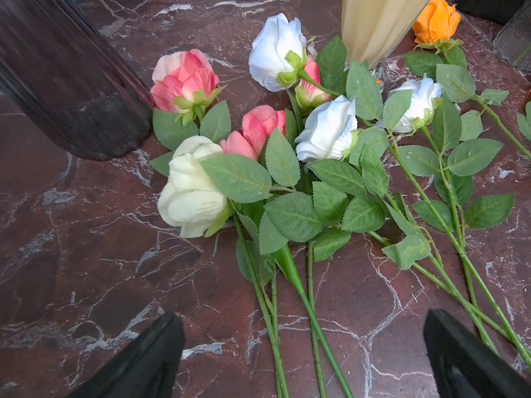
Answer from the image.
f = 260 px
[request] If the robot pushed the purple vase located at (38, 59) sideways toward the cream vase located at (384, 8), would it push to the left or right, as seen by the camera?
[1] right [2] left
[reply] [1] right
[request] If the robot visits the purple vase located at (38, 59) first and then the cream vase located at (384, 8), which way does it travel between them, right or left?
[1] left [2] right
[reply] [2] right
